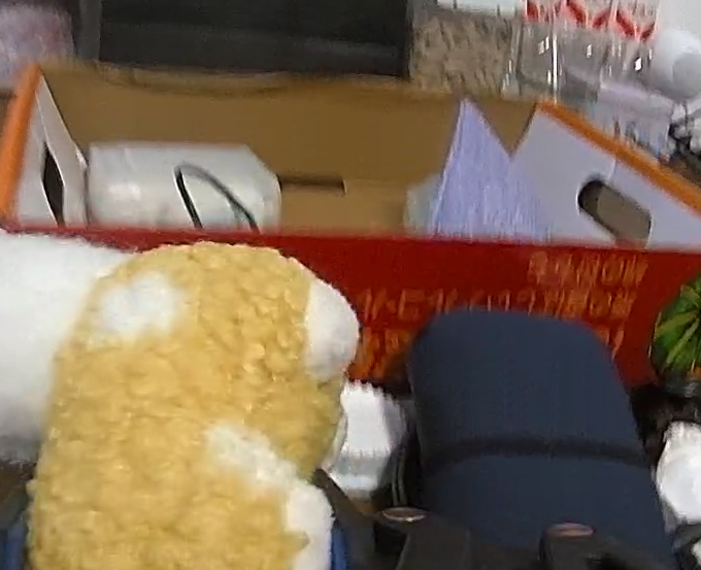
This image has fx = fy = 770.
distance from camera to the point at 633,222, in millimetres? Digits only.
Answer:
413
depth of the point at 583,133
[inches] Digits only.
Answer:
18.2
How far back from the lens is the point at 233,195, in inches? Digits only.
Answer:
13.8
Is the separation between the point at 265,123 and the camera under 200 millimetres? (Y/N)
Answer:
N.
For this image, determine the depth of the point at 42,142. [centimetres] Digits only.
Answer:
32.7
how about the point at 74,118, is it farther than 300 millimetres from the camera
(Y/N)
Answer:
Y.
